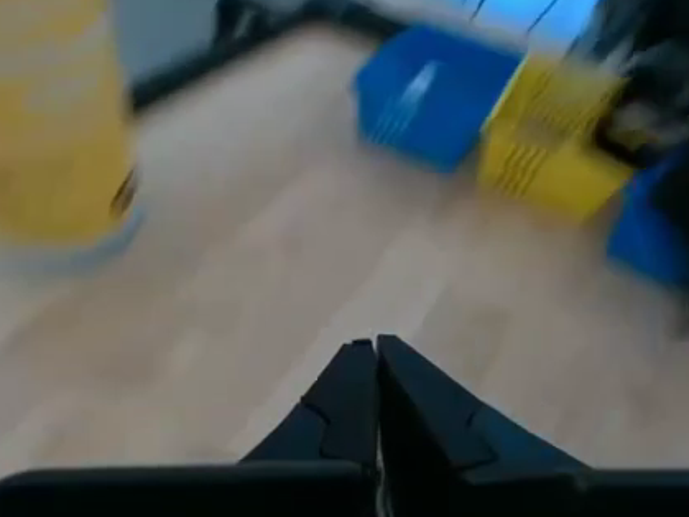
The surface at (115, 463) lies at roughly 0.252 m from the camera.
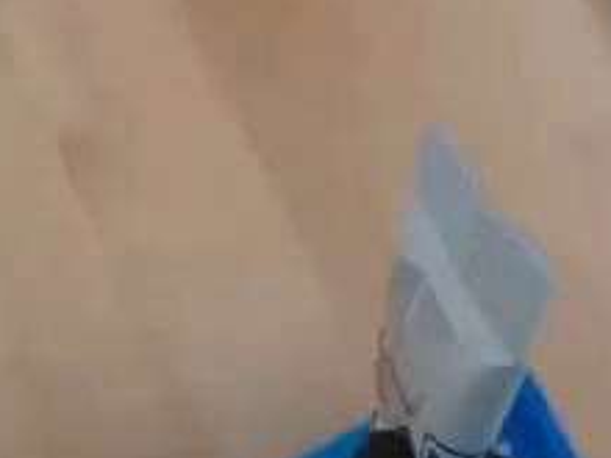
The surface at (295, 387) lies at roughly 0.215 m from the camera.
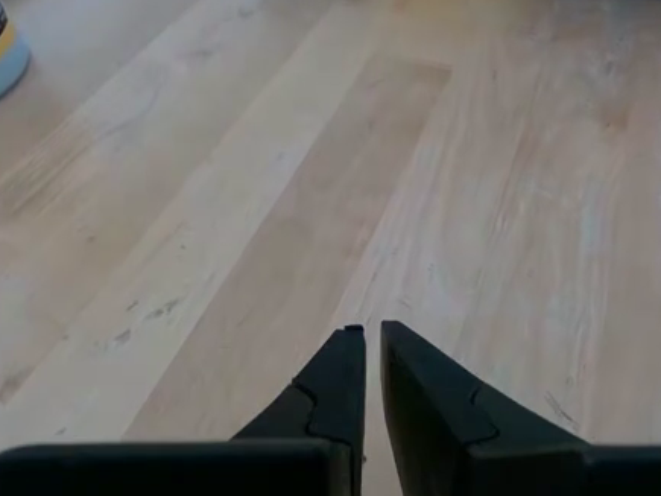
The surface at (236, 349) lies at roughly 0.180 m from the camera.
